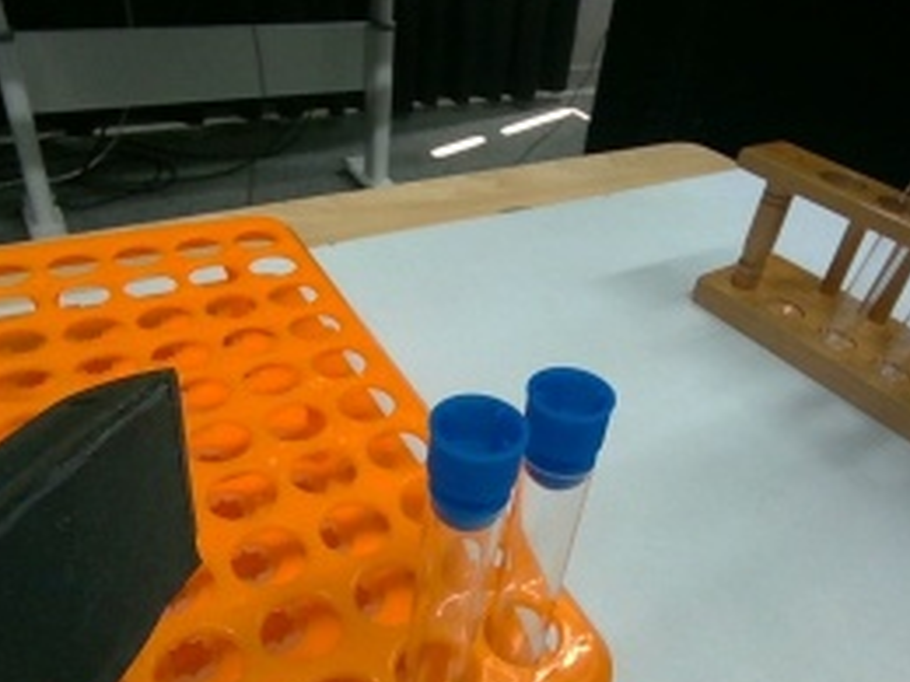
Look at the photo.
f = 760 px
The blue cap at (477, 424) — how long is it?

0.9 inches

